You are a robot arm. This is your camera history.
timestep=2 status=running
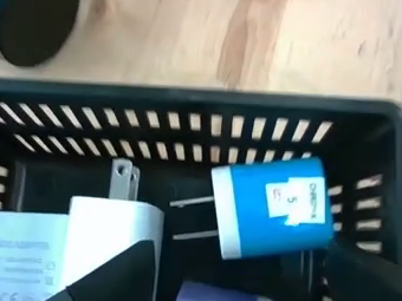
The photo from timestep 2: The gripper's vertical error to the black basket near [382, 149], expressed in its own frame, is 1.1 inches up.
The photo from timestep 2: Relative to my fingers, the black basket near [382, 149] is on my right.
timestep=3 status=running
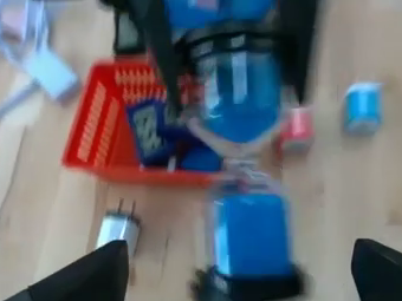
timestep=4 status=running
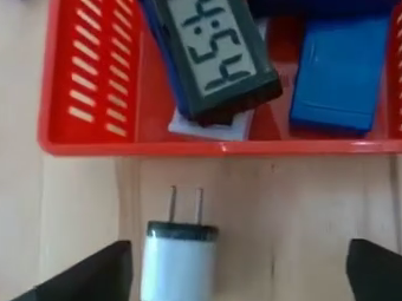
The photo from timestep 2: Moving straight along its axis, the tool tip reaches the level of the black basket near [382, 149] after 0.6 inches.
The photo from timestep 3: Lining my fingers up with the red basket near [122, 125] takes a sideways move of 3.9 inches to the left.
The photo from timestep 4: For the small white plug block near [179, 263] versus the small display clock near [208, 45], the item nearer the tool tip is the small white plug block.
